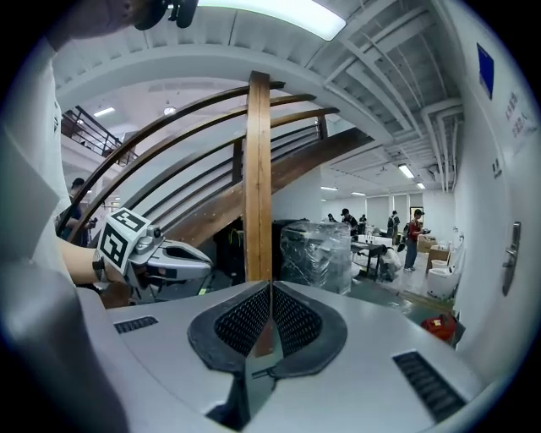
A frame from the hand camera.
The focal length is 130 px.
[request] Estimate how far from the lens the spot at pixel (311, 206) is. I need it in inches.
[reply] around 103.4 inches
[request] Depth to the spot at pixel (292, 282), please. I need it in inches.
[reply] around 49.6 inches
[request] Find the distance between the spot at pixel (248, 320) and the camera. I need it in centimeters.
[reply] around 7.4 centimeters
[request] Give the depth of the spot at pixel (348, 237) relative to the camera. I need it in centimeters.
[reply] around 126.1 centimeters
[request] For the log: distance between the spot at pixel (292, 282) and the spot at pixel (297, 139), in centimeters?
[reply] around 275.3 centimeters
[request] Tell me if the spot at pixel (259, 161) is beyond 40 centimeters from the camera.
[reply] yes
